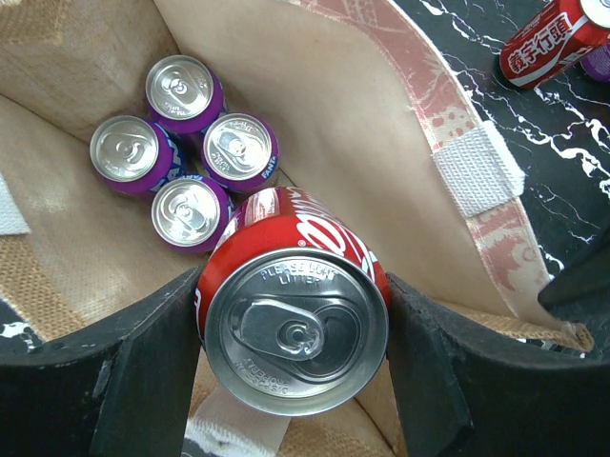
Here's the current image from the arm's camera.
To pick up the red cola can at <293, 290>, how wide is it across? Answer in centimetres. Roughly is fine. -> 6 cm
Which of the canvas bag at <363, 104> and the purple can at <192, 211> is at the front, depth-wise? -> the canvas bag
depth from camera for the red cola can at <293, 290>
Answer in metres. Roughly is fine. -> 0.10 m
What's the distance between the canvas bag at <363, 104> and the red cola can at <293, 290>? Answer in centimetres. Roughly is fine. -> 16 cm
